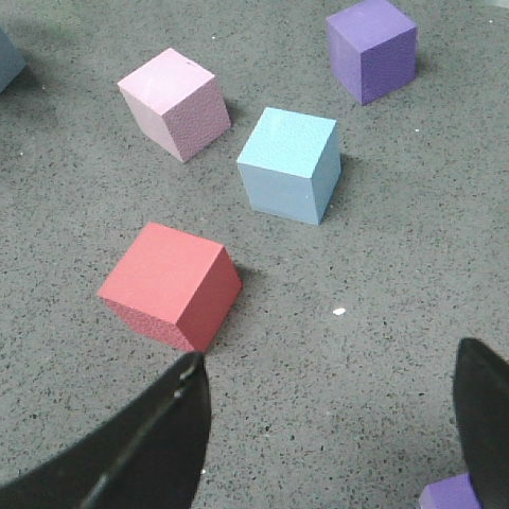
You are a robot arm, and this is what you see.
Operator: Wrist camera view: which way, up or down, to aim the gripper at the purple cube located at (370,36)?
Robot: up
Operator: How far should the hand move laterally to line up with the purple cube located at (370,36) (centimetres)?
Robot: right 3.2 centimeters
Operator: 63 centimeters forward along the gripper axis — would that still leave it short of the purple cube located at (370,36)?
Robot: no
